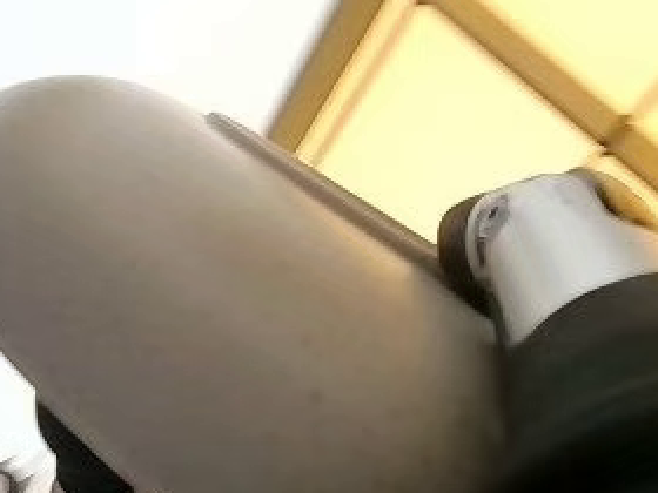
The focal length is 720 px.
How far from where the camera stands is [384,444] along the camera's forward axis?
7.7 cm

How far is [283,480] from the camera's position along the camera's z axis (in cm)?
7.5

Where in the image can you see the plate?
(217,367)

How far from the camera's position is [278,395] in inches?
3.09

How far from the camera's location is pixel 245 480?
0.075 meters
